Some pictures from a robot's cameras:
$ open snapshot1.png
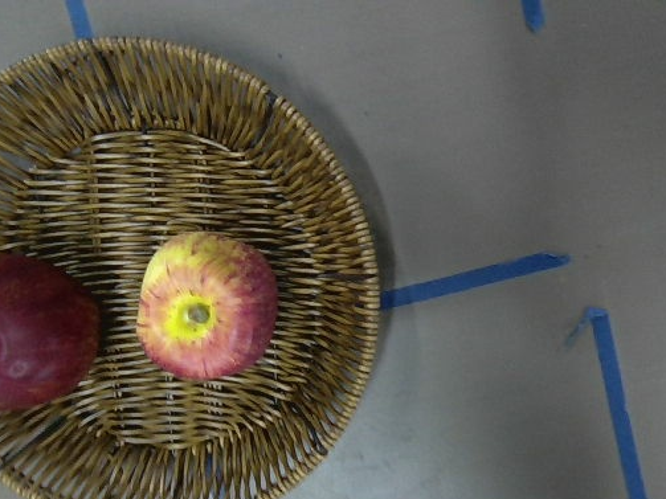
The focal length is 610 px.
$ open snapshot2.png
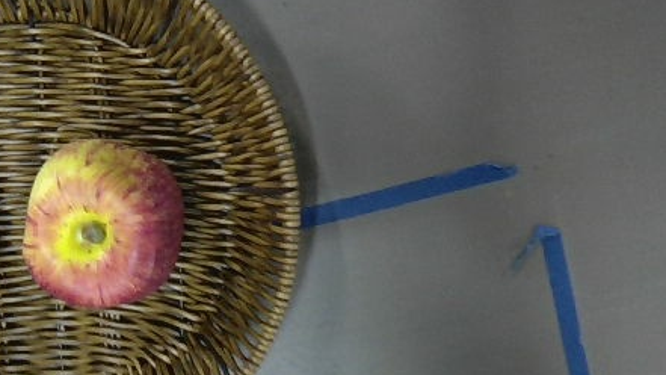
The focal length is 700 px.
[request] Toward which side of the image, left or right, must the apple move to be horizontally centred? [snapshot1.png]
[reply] Right.
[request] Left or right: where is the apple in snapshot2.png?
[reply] Left.
